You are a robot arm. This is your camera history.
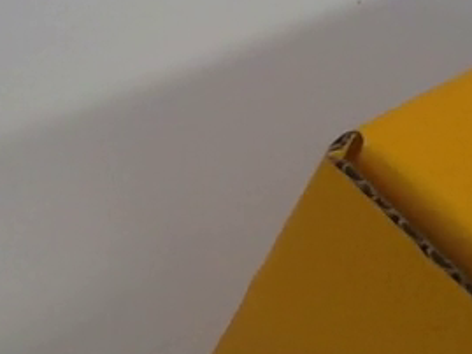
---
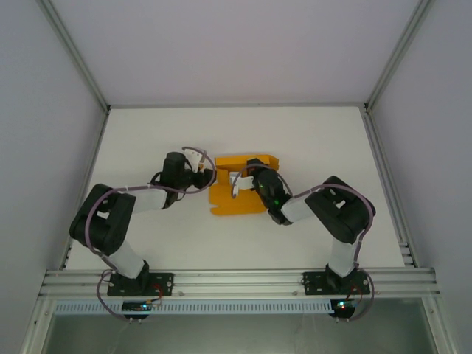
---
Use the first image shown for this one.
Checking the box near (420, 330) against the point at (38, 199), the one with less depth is the box near (420, 330).
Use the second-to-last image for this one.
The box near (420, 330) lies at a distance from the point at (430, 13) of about 0.216 meters.
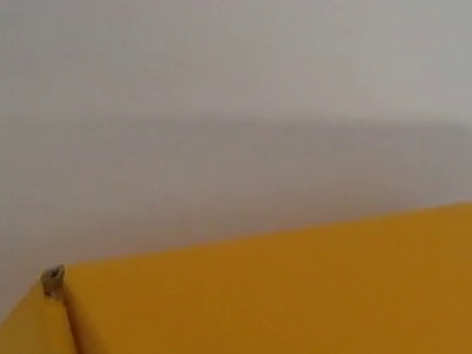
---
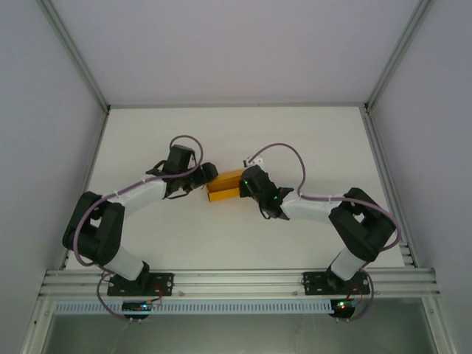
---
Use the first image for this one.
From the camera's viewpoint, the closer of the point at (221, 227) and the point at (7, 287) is the point at (7, 287).
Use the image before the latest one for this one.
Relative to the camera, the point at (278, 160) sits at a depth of 0.186 meters.
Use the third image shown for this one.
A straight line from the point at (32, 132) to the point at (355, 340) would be 0.078 meters long.
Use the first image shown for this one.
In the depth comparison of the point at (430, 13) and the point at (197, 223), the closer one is the point at (197, 223).
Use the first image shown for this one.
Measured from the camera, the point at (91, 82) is 0.213 meters away.
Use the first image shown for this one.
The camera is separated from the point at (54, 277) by 0.173 meters.
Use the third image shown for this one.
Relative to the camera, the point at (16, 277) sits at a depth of 0.141 meters.
